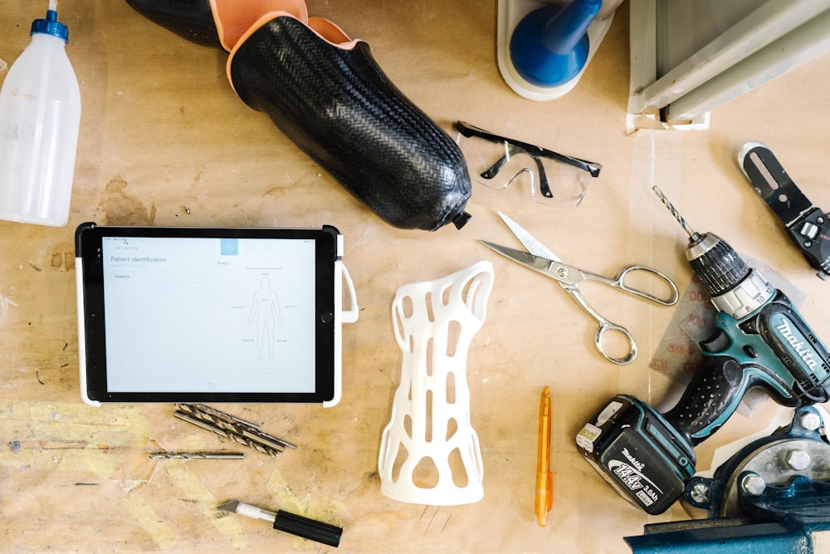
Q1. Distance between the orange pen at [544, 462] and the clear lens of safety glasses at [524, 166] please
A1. 11.4 inches

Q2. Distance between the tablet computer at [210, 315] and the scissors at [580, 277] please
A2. 14.0 inches

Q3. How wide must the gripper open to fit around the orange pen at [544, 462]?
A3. 0.5 inches

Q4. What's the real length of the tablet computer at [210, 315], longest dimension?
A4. 10.1 inches

